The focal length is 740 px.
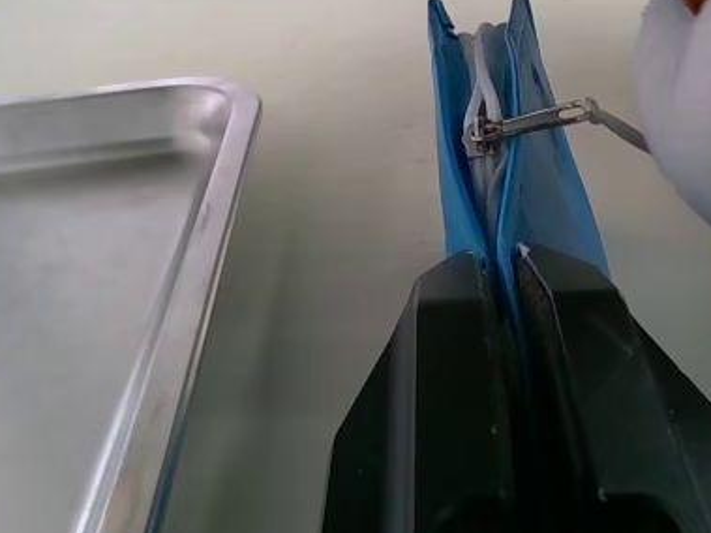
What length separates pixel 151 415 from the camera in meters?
0.178

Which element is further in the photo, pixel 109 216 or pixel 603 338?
pixel 109 216

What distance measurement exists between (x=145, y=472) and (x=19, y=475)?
5.1 centimetres

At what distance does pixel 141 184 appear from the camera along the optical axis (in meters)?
0.311

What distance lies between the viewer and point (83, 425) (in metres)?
0.205

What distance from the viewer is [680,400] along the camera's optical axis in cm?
6.5

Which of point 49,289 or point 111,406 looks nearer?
point 111,406

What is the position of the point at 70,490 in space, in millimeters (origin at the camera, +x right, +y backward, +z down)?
(-67, -187, 53)

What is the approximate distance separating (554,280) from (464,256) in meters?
0.012

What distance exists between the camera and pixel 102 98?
1.106ft

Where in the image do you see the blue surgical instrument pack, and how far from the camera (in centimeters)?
(505,115), 11.9 centimeters

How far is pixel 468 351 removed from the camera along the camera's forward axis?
6.9 centimetres

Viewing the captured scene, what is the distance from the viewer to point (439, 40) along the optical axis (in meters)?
0.146

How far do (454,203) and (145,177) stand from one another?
231mm

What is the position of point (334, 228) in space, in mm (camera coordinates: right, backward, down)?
(-7, -256, -13)

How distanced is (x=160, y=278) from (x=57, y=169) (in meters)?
0.119

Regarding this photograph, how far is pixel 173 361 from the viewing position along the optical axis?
0.630 ft

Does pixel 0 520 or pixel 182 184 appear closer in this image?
pixel 0 520
